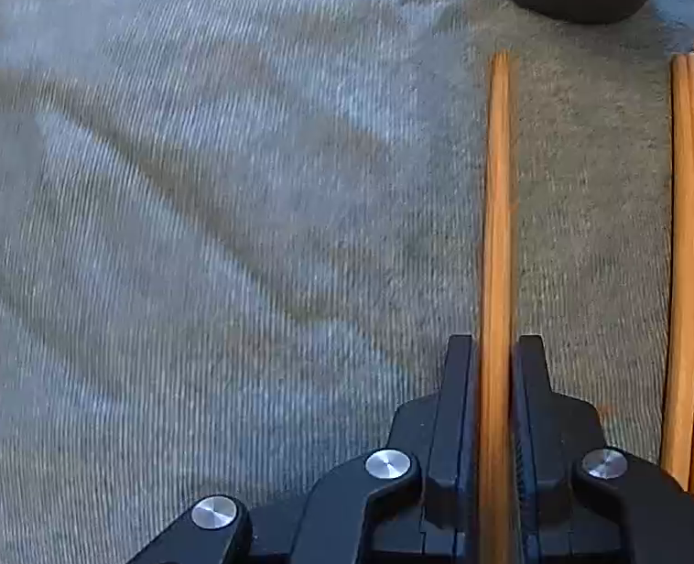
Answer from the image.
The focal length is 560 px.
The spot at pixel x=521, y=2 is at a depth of 15.7 centimetres.
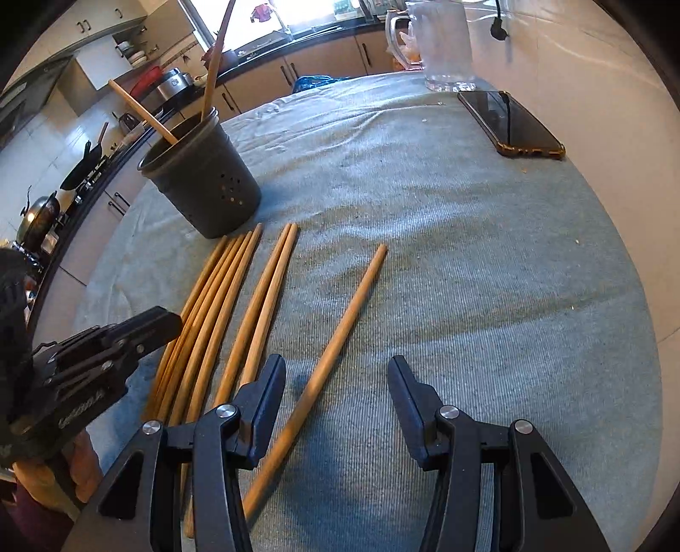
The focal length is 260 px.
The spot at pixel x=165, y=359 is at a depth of 16.5 centimetres.
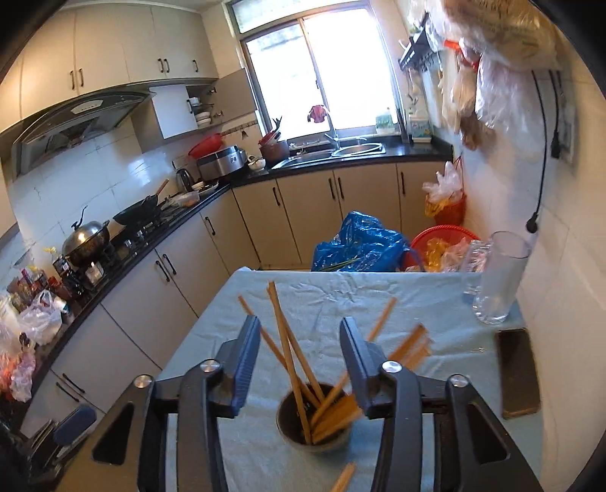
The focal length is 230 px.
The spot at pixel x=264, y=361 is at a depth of 38.2 centimetres.
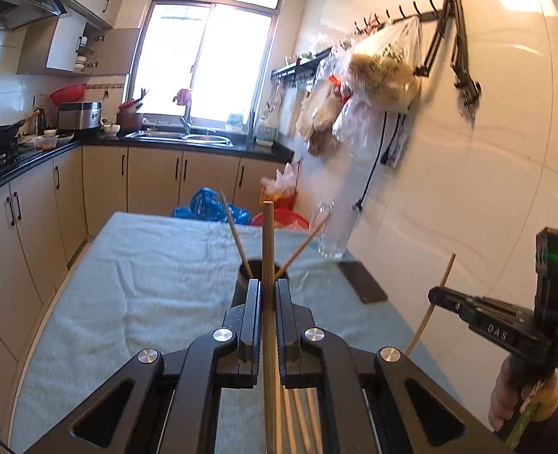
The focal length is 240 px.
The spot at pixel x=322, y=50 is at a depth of 92.8 centimetres.
